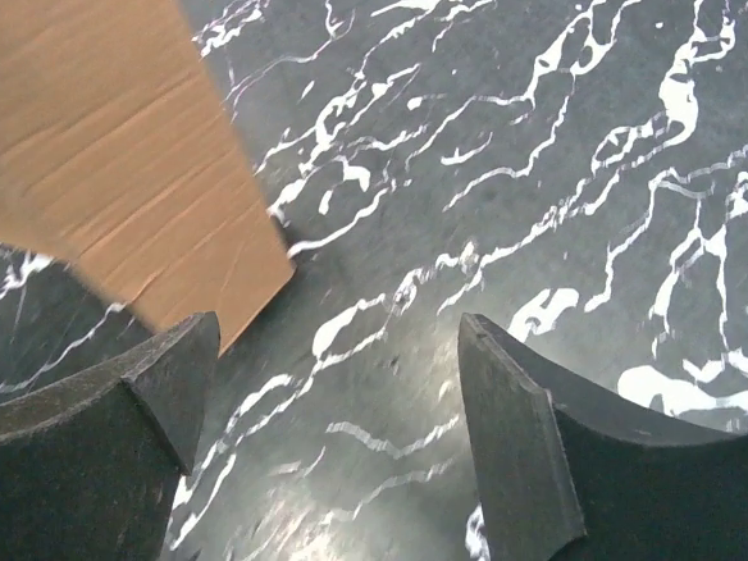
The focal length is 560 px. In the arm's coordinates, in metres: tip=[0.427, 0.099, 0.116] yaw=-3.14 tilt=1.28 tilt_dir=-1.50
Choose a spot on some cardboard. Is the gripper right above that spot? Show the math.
Cardboard: pixel (24, 124)
Going straight down, the gripper lands at: (389, 386)
Gap right in the picture: about -0.057 m
Gap up in the picture: about 0.034 m
Picture right, in the arm's axes = (cos(yaw), sin(yaw)) = (cos(-3.14), sin(-3.14)) = (-1.000, -0.002)
Picture up, in the arm's axes = (-sin(yaw), cos(yaw)) = (0.002, -1.000)
Move = gap right * picture right + gap up * picture up = -0.057 * (-1.000, -0.002) + 0.034 * (0.002, -1.000) = (0.057, -0.034) m
Goal = tip + move = (0.427, 0.099) + (0.057, -0.034) = (0.484, 0.065) m
Length of the move = sqrt(0.057^2 + (-0.034)^2) = 0.066 m
Lined up (within 0.02 m)? 0.066 >= 0.02, so no
